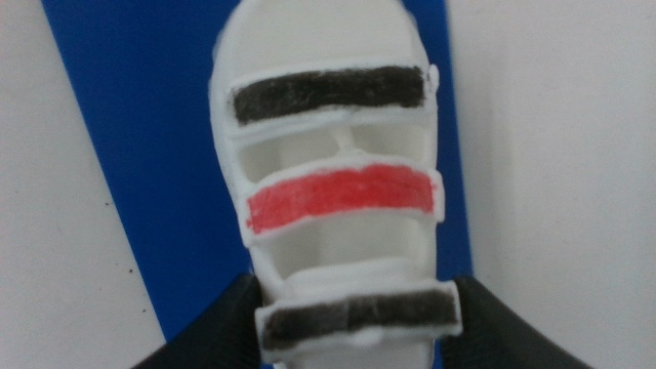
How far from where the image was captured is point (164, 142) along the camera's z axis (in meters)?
0.124

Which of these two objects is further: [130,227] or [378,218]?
[130,227]

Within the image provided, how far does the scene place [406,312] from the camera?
0.087 metres

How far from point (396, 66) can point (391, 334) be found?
0.053 meters

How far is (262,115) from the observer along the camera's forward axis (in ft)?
0.314

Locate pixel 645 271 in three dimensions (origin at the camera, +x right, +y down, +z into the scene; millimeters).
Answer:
(110, 29, 158)

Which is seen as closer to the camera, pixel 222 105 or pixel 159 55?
pixel 222 105

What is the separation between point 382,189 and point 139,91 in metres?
0.069

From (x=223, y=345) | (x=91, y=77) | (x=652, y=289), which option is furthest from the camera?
(x=652, y=289)

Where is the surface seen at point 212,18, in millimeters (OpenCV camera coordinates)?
(-28, -43, 118)

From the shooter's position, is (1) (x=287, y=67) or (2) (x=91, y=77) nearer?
(1) (x=287, y=67)

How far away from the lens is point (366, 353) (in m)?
0.093

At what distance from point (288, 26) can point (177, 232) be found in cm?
6.6

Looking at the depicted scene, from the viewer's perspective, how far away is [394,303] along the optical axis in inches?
3.42

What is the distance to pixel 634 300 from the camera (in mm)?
161

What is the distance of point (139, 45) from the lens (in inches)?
4.60

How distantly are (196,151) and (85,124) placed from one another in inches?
1.11

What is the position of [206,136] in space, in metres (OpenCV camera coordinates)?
(-0.031, -0.013, 0.125)

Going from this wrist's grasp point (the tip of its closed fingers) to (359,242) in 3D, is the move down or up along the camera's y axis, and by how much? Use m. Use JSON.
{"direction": "up", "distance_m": 0.021}

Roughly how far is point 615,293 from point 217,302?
13.7cm

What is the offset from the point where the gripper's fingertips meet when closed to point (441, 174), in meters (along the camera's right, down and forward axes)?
(0.028, -0.036, 0.018)

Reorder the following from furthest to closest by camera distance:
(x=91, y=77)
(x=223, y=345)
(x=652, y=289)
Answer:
(x=652, y=289) → (x=91, y=77) → (x=223, y=345)

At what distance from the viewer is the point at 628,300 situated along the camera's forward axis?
0.161m

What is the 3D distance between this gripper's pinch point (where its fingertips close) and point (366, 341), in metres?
0.033

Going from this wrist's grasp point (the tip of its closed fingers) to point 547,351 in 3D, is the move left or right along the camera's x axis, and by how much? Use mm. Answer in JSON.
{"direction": "right", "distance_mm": 32}

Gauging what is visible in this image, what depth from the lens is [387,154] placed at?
0.098 m
